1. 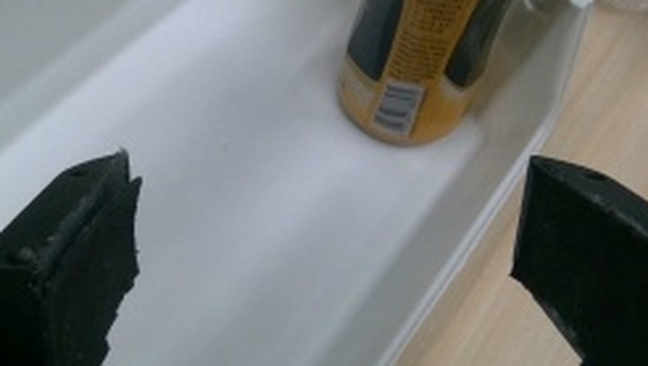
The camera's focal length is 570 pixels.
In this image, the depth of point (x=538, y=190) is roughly 9.6 centimeters.
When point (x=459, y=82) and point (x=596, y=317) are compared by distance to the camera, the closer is point (x=596, y=317).
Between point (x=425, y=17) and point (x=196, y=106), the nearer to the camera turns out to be point (x=425, y=17).
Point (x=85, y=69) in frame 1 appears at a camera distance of 26.5 centimeters.
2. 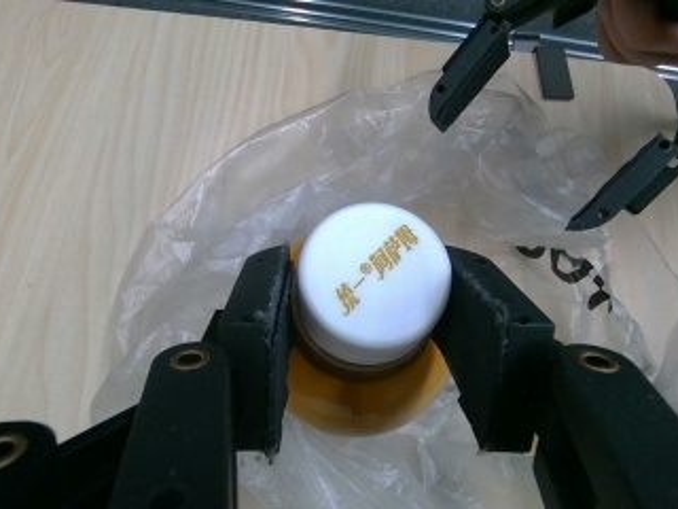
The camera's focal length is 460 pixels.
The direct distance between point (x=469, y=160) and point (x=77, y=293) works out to 22.7 centimeters.
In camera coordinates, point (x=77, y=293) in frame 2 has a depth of 24.9 centimeters.
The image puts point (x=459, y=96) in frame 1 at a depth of 23.4 centimeters.
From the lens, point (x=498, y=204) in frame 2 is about 24.5 centimeters away.
